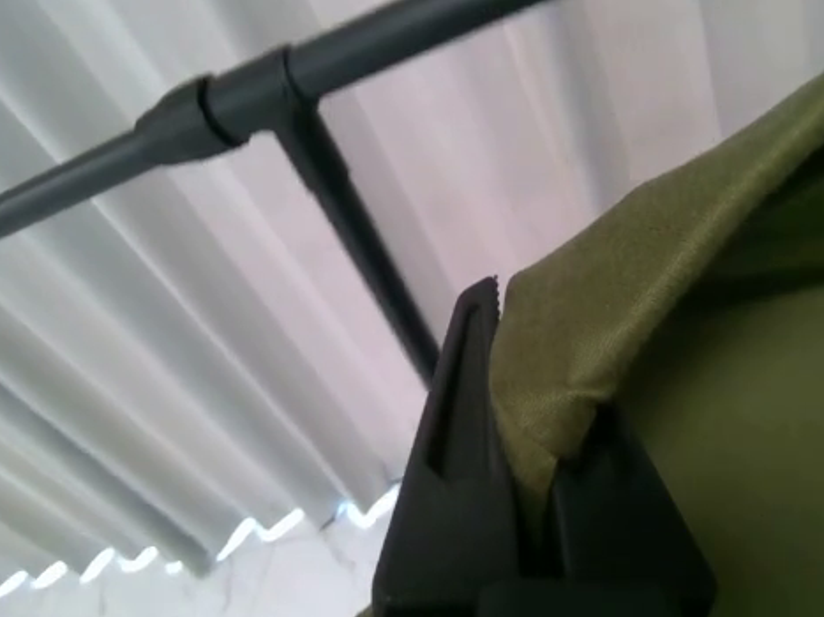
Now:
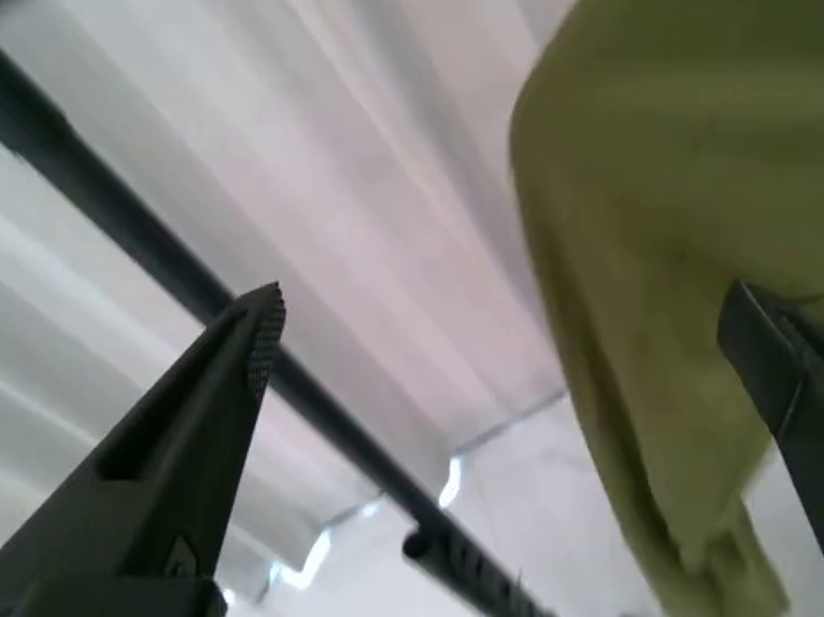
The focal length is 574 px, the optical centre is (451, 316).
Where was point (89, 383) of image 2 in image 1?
[238, 305]
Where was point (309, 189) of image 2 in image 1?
[466, 182]
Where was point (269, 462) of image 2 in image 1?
[365, 412]
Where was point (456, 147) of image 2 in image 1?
[613, 173]
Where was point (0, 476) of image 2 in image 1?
[153, 363]
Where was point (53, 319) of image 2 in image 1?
[224, 245]
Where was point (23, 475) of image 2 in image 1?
[170, 367]
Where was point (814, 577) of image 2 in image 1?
out of view
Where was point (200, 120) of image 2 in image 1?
[388, 103]
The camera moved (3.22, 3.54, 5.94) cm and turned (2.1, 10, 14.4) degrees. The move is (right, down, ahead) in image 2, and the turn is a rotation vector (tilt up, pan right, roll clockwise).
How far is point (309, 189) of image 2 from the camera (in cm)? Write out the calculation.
In image 1: (466, 182)
Lens distortion: small
With the camera's turn undone = (466, 182) rotated by (-2.1, -10, -14.4) degrees = (335, 215)
Shift in x = 335 - 309 = 26 px
Pixels from centre = 335 - 451 = -116 px
Depth = (focal length * move right - pixels from centre * move ahead) / shift = (574 * 3.22 - (-116) * 5.94) / 26 = (1848.28 - (-689.04)) / 26 = 2537.32 / 26 = 97.6 cm
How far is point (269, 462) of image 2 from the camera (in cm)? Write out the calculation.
In image 1: (365, 412)
Lens distortion: small
With the camera's turn undone = (365, 412) rotated by (-2.1, -10, -14.4) degrees = (290, 470)
Shift in x = 290 - 269 = 21 px
Pixels from centre = 290 - 451 = -161 px
Depth = (focal length * move right - pixels from centre * move ahead) / shift = (574 * 3.22 - (-161) * 5.94) / 21 = (1848.28 - (-956.34)) / 21 = 2804.62 / 21 = 133.6 cm
